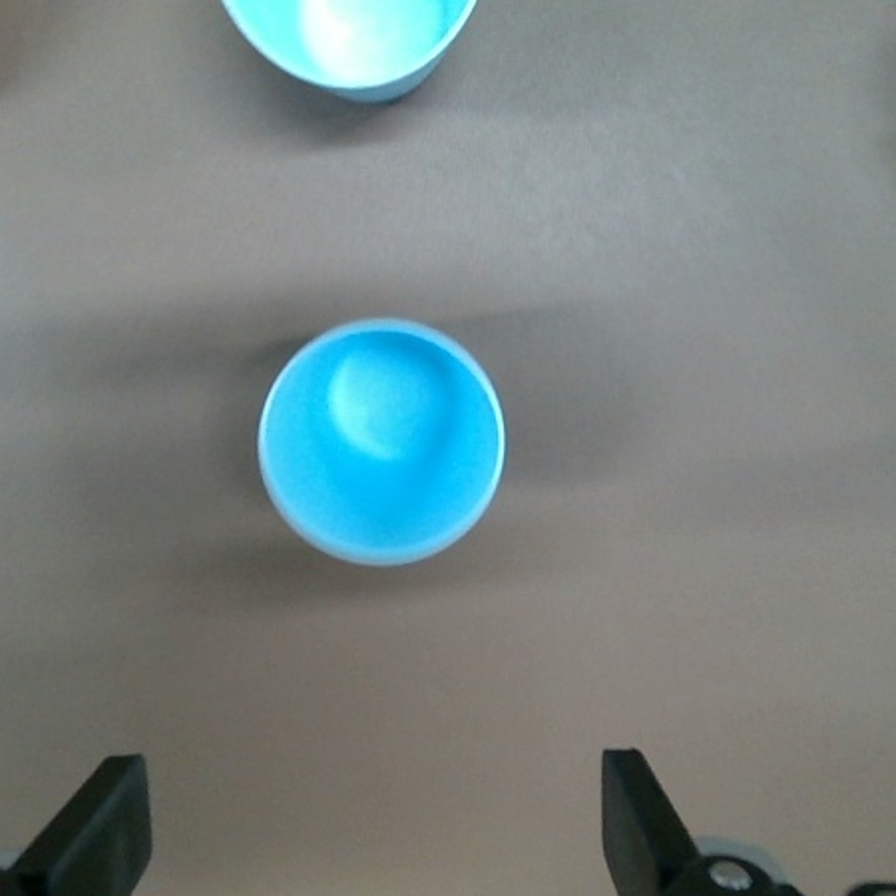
**Find the gripper displacement, left-right and up-down in the camera view, that aligns it with the cup at (369, 50).**
left: 10 millimetres; up: 203 millimetres

**The cup at (369, 50): still ahead of the fingertips after they advance 80 millimetres in the direction they face? True or false?**
true

